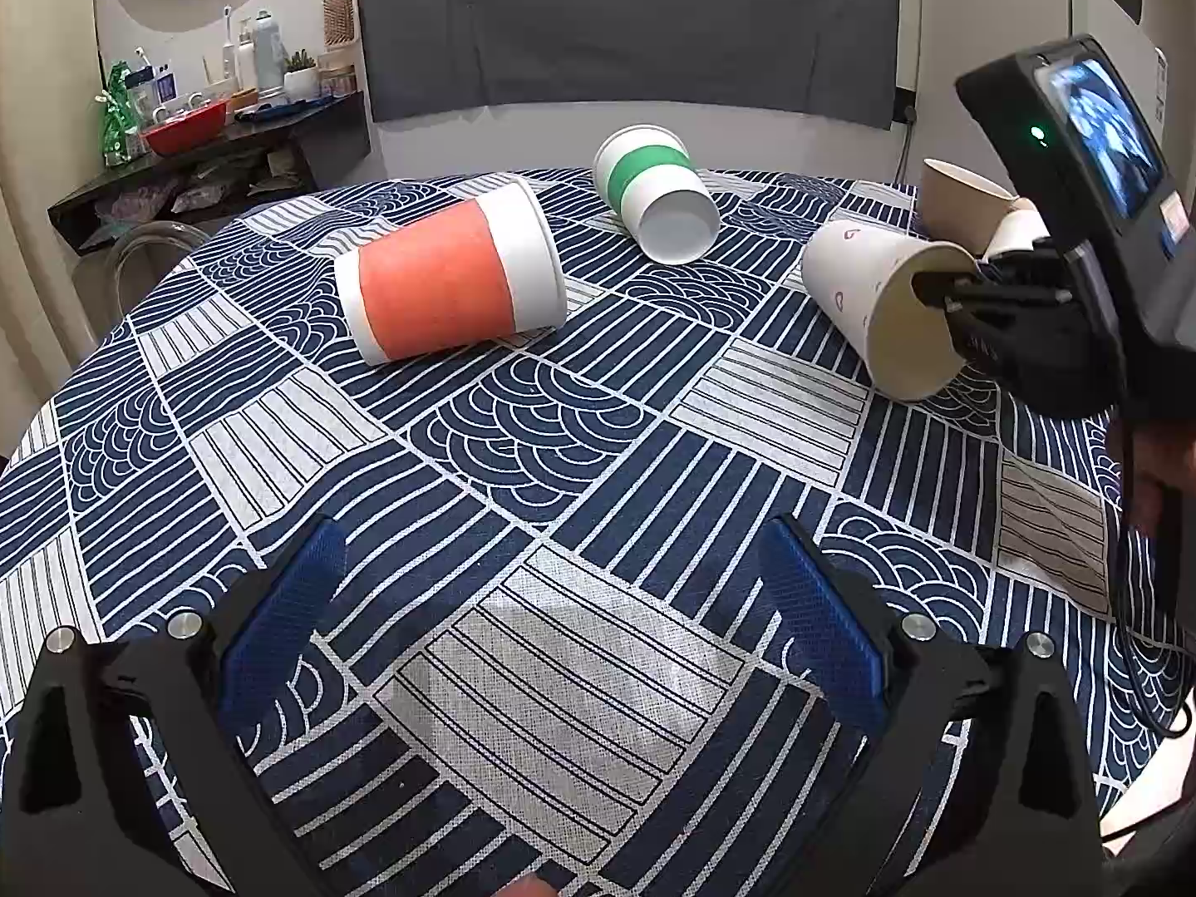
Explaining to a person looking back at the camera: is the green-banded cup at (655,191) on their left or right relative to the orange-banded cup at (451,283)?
left
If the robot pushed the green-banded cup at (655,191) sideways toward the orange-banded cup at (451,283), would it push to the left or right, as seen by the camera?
left
